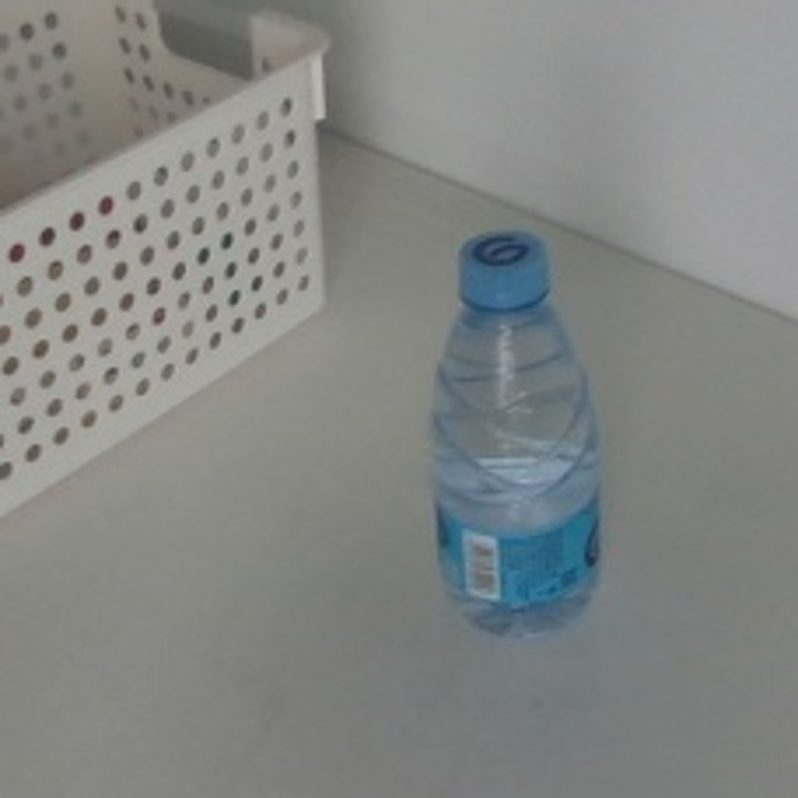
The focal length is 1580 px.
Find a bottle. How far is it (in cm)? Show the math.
Location: (512, 404)
Endpoints: (431, 437), (595, 430)
Size in pixels = √((595 - 431)² + (437 - 430)²) = 164 px
Real size ≈ 6.2 cm
Distance from the camera = focal length · real size / size in pixels = 1580 · 6.2 / 164 = 59.7 cm
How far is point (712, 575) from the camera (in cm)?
66.0
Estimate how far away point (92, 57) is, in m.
0.851
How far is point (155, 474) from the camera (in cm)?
73.4
